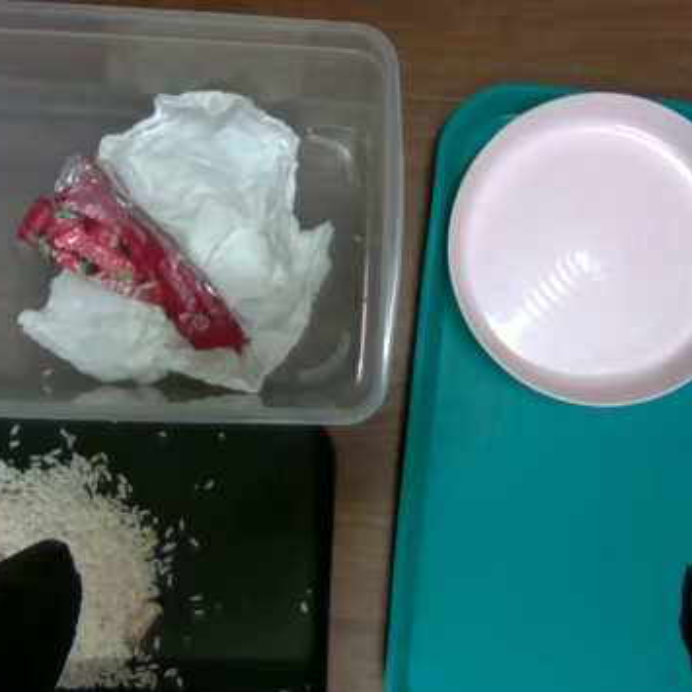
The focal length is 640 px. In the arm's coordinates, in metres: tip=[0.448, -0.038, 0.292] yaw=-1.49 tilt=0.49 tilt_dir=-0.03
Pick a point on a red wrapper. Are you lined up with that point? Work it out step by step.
Red wrapper: pixel (84, 230)
Spot straight below the gripper: (353, 422)
Offset right in the picture ≈ -0.150 m
Offset up in the picture ≈ 0.106 m
Picture right, in the arm's axes = (cos(yaw), sin(yaw)) = (cos(-1.49), sin(-1.49)) = (0.081, -0.997)
Picture up, in the arm's axes = (-sin(yaw), cos(yaw)) = (0.997, 0.081)
Move = offset right · picture right + offset up · picture up = -0.150 · (0.081, -0.997) + 0.106 · (0.997, 0.081) = (0.094, 0.158) m
Target = tip + move = (0.448, -0.038) + (0.094, 0.158) = (0.542, 0.120) m
Length of the move = √(0.094² + 0.158²) = 0.184 m
Lined up (within 0.02 m)? 0.184 ≥ 0.02, so no
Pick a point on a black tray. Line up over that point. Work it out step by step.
Black tray: pixel (246, 653)
Spot straight below the gripper: (353, 422)
Offset right in the picture ≈ -0.064 m
Offset up in the picture ≈ -0.140 m
Picture right, in the arm's axes = (cos(yaw), sin(yaw)) = (cos(-1.49), sin(-1.49)) = (0.081, -0.997)
Picture up, in the arm's axes = (-sin(yaw), cos(yaw)) = (0.997, 0.081)
Move = offset right · picture right + offset up · picture up = -0.064 · (0.081, -0.997) + (-0.140) · (0.997, 0.081) = (-0.145, 0.052) m
Target = tip + move = (0.448, -0.038) + (-0.145, 0.052) = (0.303, 0.014) m
Length of the move = √((-0.145)² + 0.052²) = 0.154 m
Lined up before the move (within 0.02 m)? 0.154 ≥ 0.02, so no
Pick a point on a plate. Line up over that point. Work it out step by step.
Plate: pixel (605, 242)
Spot straight below the gripper: (353, 422)
Offset right in the picture ≈ 0.154 m
Offset up in the picture ≈ 0.114 m
Picture right, in the arm's axes = (cos(yaw), sin(yaw)) = (cos(-1.49), sin(-1.49)) = (0.081, -0.997)
Picture up, in the arm's axes = (-sin(yaw), cos(yaw)) = (0.997, 0.081)
Move = offset right · picture right + offset up · picture up = 0.154 · (0.081, -0.997) + 0.114 · (0.997, 0.081) = (0.126, -0.144) m
Target = tip + move = (0.448, -0.038) + (0.126, -0.144) = (0.574, -0.182) m
Length of the move = √(0.126² + (-0.144)²) = 0.191 m
Lined up before the move (within 0.02 m)? 0.191 ≥ 0.02, so no
